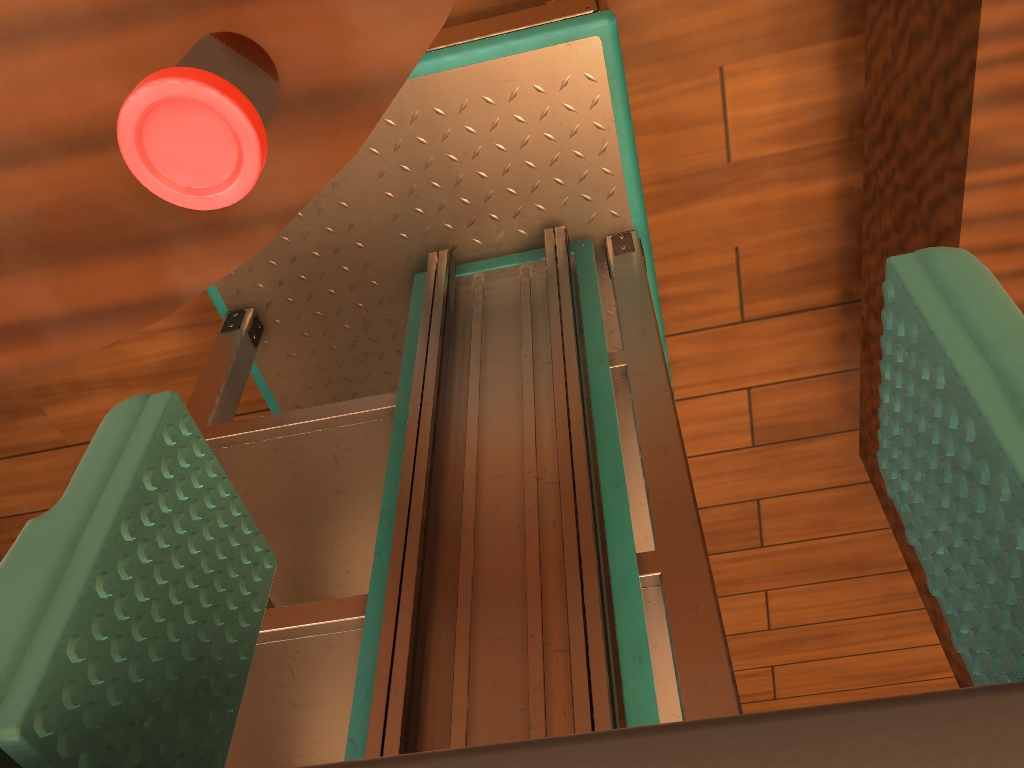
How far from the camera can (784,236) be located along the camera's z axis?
125.5 centimetres

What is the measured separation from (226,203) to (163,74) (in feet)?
0.128

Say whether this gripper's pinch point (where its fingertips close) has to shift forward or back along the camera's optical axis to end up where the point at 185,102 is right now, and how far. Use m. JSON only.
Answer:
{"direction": "forward", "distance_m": 0.121}

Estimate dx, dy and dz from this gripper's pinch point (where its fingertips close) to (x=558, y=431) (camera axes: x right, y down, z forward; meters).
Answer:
(0.037, 0.035, 0.660)

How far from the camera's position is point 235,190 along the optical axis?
26.7 cm

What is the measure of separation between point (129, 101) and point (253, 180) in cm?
3.8

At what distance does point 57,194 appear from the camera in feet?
1.079

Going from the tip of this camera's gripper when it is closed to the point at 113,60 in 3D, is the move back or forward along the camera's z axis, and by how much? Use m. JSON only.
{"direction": "forward", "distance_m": 0.167}

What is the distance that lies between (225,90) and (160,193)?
0.039m

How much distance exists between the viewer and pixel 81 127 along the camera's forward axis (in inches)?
12.31

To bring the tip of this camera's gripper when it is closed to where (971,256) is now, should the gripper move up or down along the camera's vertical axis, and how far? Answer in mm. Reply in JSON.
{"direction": "up", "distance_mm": 22}

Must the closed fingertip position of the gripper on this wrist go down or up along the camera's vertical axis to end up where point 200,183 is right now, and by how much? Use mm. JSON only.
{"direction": "up", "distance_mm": 65}

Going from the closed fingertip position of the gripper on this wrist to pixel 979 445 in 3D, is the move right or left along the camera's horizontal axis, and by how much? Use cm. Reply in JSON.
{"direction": "right", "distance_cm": 4.3}

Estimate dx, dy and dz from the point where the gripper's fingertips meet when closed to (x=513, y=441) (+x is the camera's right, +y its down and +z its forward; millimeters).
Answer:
(-3, 47, 715)

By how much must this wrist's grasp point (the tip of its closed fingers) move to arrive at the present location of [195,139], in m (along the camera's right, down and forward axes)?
(-0.094, -0.076, 0.128)

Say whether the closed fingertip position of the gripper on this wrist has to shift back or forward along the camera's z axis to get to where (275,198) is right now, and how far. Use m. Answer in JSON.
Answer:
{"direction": "forward", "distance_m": 0.199}

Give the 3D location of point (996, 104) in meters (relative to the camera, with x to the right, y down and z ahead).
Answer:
(0.374, -0.216, 0.702)

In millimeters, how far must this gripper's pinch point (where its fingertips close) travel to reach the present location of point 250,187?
170

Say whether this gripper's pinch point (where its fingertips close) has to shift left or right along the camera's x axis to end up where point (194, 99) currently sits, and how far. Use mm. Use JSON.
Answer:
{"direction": "left", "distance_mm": 91}

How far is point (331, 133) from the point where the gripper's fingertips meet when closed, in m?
0.216
